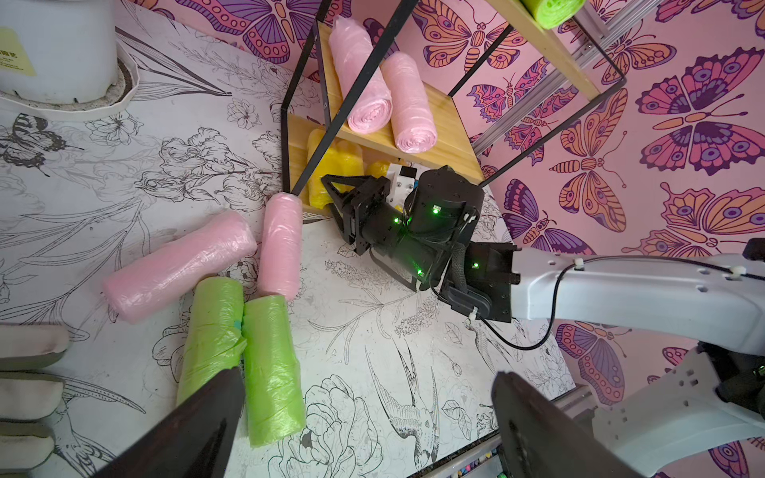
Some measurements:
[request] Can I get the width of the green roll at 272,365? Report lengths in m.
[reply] Looks like 0.054 m.
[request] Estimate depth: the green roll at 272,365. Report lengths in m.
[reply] Close to 0.281 m.
